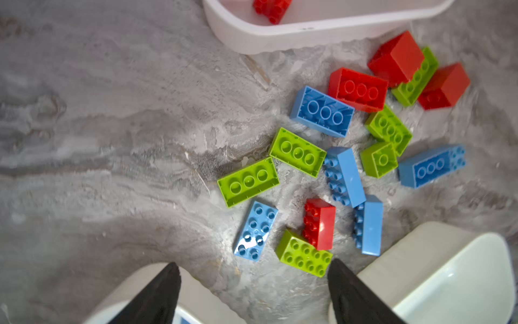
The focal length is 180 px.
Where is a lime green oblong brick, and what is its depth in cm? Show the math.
Pixel: (407, 92)
Endpoints: (399, 101), (434, 56)
Apparent size = sqrt((434 - 399)^2 + (101 - 56)^2) = 57 px
Physical size ≈ 6.9 cm
Distance = focal length * physical size / apparent size = 180 * 6.9 / 57 = 21.8 cm
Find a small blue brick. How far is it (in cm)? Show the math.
Pixel: (251, 241)
Endpoints: (242, 226), (267, 236)
Apparent size = sqrt((267 - 242)^2 + (236 - 226)^2) = 27 px
Physical size ≈ 3.3 cm
Distance = focal length * physical size / apparent size = 180 * 3.3 / 27 = 22.0 cm
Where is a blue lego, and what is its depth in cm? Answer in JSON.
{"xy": [324, 114], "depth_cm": 20.3}
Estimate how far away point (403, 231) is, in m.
0.274
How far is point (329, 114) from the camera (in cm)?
19.7
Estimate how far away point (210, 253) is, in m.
0.212
